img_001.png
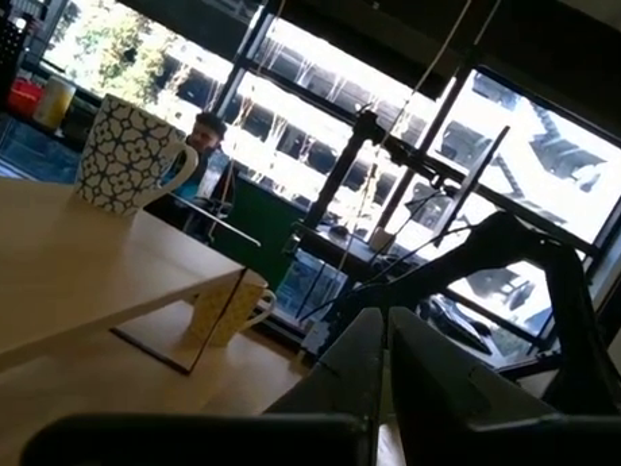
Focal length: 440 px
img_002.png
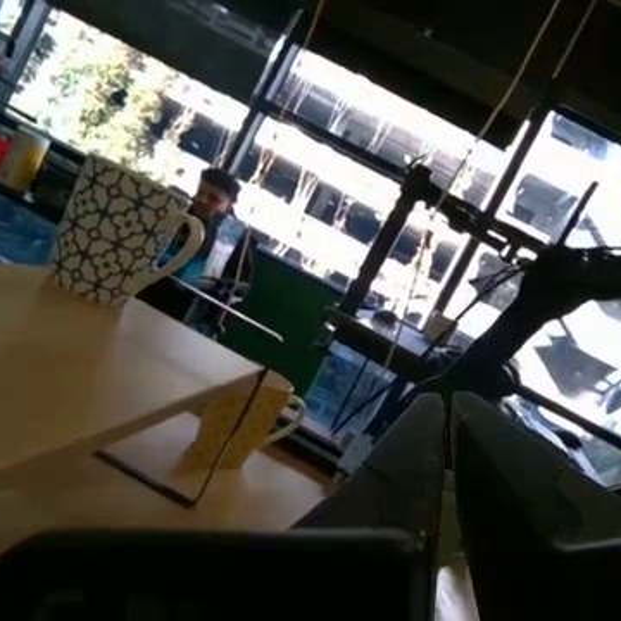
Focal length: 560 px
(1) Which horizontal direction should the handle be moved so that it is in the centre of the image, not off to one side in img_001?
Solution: right
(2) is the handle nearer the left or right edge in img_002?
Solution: left
